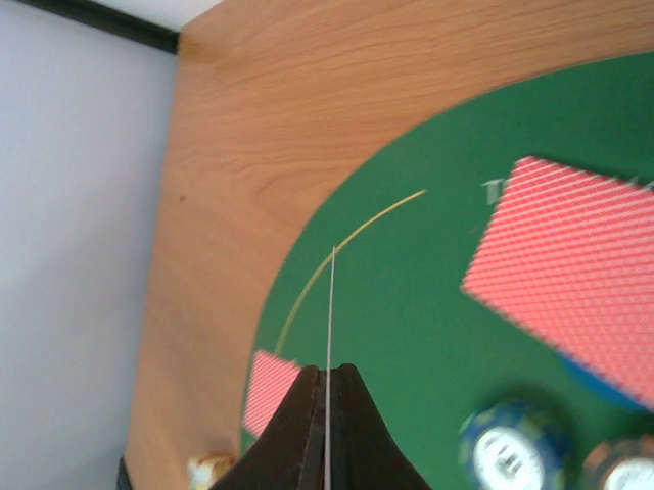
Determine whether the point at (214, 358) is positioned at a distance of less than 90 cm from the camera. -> Yes.
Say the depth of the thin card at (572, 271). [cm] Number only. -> 14.9
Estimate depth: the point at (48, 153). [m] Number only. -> 0.557
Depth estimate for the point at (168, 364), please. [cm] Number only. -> 52.8
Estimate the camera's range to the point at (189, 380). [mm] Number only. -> 465
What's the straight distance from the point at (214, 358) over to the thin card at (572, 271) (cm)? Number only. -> 35.5
